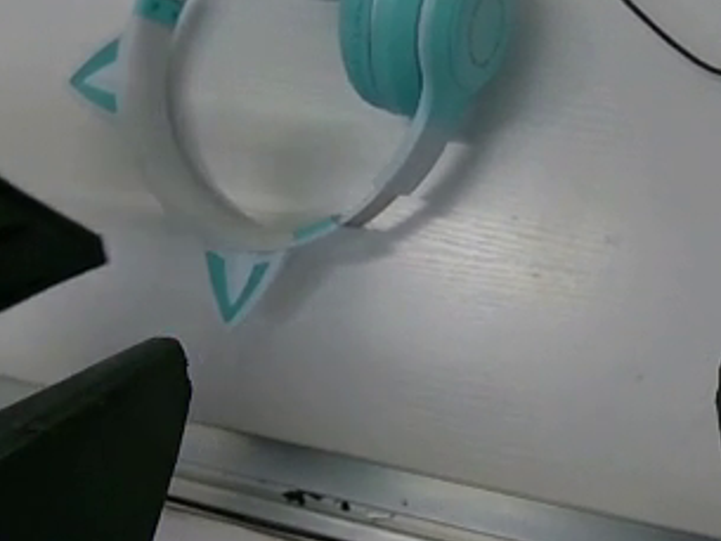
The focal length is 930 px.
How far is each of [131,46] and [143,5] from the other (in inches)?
0.83

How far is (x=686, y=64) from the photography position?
0.399 metres

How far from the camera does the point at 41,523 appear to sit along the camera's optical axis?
0.353ft

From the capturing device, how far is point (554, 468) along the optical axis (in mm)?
405

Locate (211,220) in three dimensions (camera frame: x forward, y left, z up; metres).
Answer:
(0.471, 0.072, 0.025)

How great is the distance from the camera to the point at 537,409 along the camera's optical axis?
41.0 centimetres

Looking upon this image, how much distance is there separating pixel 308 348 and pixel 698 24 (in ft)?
0.777

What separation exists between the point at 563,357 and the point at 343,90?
0.171m

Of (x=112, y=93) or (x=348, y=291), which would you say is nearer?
(x=348, y=291)

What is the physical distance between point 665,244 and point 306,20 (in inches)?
8.43

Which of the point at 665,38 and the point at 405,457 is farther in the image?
the point at 405,457

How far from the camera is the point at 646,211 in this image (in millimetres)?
400

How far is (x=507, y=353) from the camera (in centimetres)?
41.8

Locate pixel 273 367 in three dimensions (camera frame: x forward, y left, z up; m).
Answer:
(0.463, 0.041, -0.047)

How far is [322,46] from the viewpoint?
471mm

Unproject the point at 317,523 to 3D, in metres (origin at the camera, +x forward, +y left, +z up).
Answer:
(0.446, 0.019, -0.119)

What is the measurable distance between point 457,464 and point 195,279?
0.164 meters

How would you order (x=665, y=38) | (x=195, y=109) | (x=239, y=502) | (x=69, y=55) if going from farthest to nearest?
(x=69, y=55) > (x=195, y=109) > (x=239, y=502) > (x=665, y=38)

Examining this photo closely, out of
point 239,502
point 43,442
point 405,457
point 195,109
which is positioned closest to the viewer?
point 43,442

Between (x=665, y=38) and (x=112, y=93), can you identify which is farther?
(x=112, y=93)

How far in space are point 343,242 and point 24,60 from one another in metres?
0.224

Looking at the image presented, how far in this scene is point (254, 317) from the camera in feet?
1.540

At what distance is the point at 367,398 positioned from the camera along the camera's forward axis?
442mm
